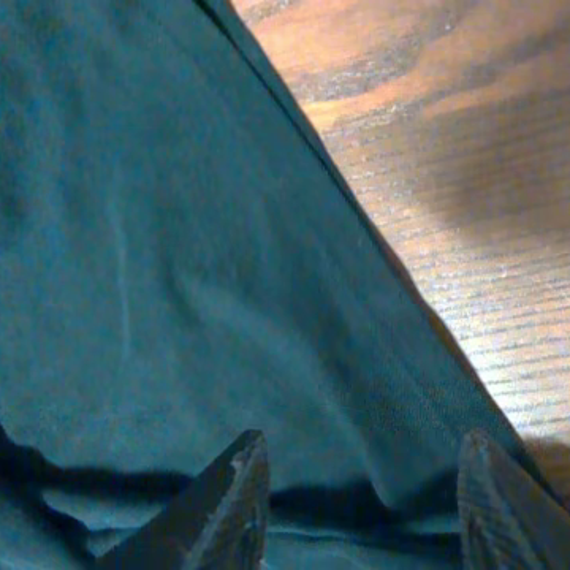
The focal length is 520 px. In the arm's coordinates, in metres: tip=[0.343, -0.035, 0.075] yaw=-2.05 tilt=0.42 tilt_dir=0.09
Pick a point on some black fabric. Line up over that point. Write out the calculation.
Black fabric: pixel (138, 301)
Spot straight below the gripper: (422, 365)
Error right in the image ≈ -0.113 m
Error up in the image ≈ 0.018 m
Image right, in the arm's axes = (cos(yaw), sin(yaw)) = (cos(-2.05), sin(-2.05)) = (-0.461, -0.887)
Image up, in the arm's axes = (-sin(yaw), cos(yaw)) = (0.887, -0.461)
Move = error right × image right + error up × image up = -0.113 × (-0.461, -0.887) + 0.018 × (0.887, -0.461) = (0.068, 0.092) m
Goal = tip + move = (0.343, -0.035) + (0.068, 0.092) = (0.411, 0.057) m
Length of the move = √(0.068² + 0.092²) = 0.114 m
Lined up before the move (within 0.02 m)? 0.114 ≥ 0.02, so no
